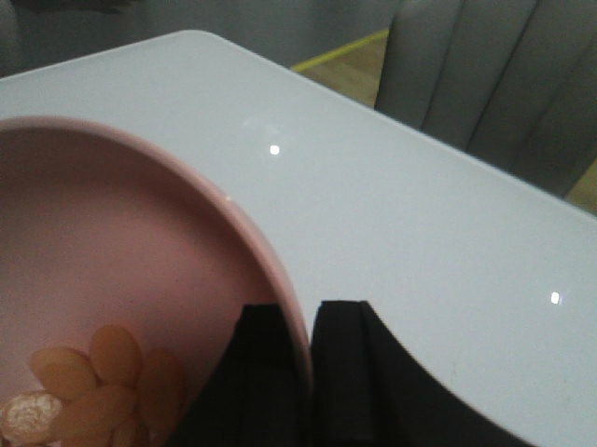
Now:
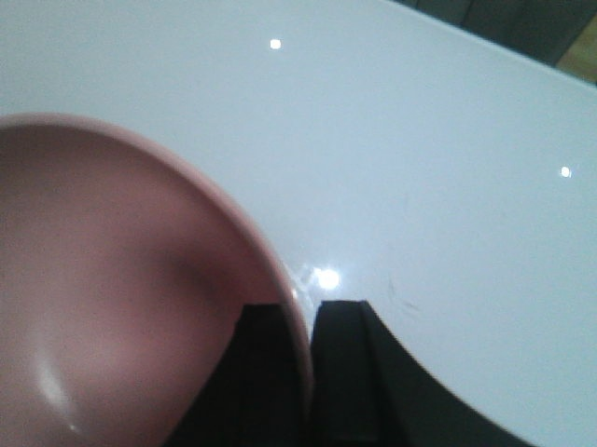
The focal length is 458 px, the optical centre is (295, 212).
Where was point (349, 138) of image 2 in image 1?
[383, 270]
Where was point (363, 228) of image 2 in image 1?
hidden
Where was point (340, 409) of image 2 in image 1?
on the gripper
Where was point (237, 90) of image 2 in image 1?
[260, 211]
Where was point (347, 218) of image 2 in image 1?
hidden
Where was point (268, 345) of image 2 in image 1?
on the gripper
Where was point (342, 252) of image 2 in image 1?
hidden
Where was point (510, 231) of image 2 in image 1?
[578, 395]
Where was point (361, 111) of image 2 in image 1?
[393, 239]
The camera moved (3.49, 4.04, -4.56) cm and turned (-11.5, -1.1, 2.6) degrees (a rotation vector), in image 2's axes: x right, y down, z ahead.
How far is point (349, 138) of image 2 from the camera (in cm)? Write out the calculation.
In image 1: (383, 270)
Lens distortion: small
Without the rotation = (383, 270) rotated by (11.5, 1.1, -2.6) degrees = (392, 174)
Shift in x = 392 - 349 = 43 px
Pixels from centre = 392 - 295 = 97 px
Depth = (focal length × move right - pixels from centre × move ahead) / shift = (458 × 3.49 - 97 × (-4.56)) / 43 = (1598.42 - (-442.32)) / 43 = 2040.74 / 43 = 47.5 cm
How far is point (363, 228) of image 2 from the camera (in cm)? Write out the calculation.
In image 1: hidden, so can't triangulate
Depth by eye ≈ 40.2 cm
